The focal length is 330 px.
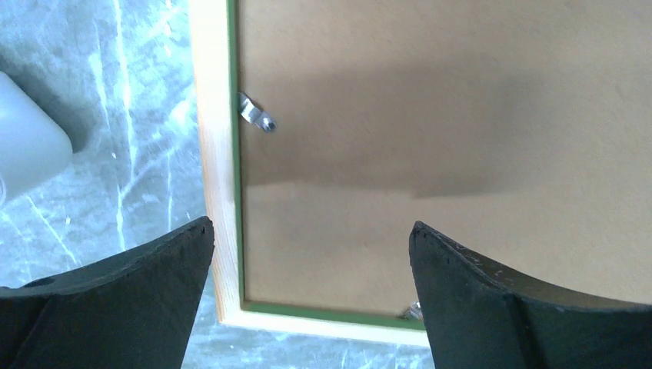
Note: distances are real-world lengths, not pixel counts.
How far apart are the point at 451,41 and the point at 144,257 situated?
5.53 inches

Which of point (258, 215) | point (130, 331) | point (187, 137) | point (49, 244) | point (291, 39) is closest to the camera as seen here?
point (130, 331)

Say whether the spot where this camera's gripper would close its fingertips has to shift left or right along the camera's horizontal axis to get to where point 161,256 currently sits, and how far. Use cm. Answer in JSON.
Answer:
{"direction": "left", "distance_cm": 4.4}

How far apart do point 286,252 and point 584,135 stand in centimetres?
16.7

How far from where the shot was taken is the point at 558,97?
0.148 m

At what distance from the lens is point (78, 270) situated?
86mm

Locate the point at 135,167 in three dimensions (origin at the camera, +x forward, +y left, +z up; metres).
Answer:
(0.179, 0.103, 0.011)

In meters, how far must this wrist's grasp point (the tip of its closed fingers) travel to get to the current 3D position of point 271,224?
0.050

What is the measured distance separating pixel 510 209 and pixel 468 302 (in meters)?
0.110

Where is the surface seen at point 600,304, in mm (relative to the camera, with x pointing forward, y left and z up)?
(62, -52, -22)

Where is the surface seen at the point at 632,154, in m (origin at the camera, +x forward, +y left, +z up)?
(0.160, -0.149, 0.016)

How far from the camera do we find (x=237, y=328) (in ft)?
0.798

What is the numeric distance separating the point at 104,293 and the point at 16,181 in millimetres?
112

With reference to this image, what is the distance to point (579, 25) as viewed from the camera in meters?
0.135

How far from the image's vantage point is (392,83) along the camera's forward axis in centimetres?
14.9

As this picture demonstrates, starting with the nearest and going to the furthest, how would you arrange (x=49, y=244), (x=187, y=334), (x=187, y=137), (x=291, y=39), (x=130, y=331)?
1. (x=130, y=331)
2. (x=187, y=334)
3. (x=291, y=39)
4. (x=187, y=137)
5. (x=49, y=244)

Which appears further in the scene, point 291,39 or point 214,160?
point 214,160

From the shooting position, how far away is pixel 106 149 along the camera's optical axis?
0.574 ft

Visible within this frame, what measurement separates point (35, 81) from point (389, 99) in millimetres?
170

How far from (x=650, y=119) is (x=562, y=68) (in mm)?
52

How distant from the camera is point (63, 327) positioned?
2.50 inches

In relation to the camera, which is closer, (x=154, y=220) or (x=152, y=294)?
(x=152, y=294)

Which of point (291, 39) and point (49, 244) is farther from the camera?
point (49, 244)

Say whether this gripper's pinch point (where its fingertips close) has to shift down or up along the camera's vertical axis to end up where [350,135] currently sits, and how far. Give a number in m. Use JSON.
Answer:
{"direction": "up", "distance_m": 0.042}

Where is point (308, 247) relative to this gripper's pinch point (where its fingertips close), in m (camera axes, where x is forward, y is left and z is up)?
(0.050, 0.004, -0.019)

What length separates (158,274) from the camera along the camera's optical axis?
100mm

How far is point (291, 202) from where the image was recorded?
18.5cm
